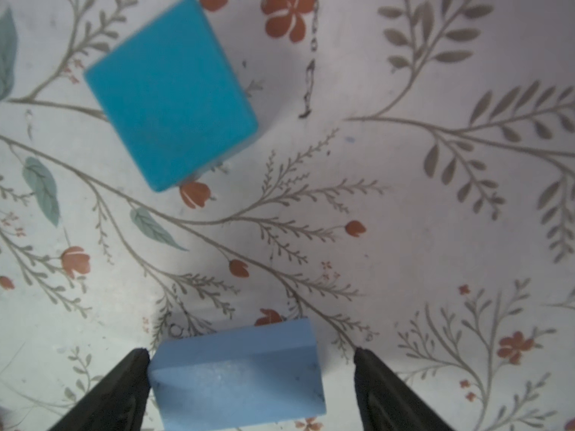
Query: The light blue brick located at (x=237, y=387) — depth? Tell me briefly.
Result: Roughly 3 in from the viewpoint.
